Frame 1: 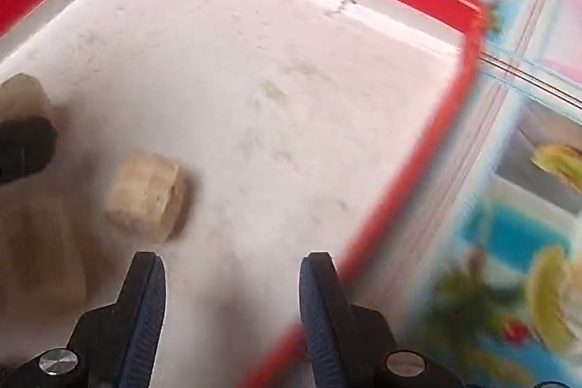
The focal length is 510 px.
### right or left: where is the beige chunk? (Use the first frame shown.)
left

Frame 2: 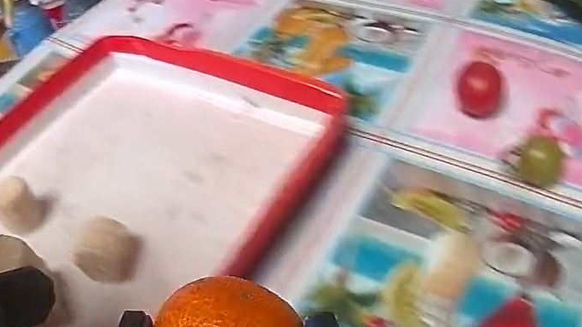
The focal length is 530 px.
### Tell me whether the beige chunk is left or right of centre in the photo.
left

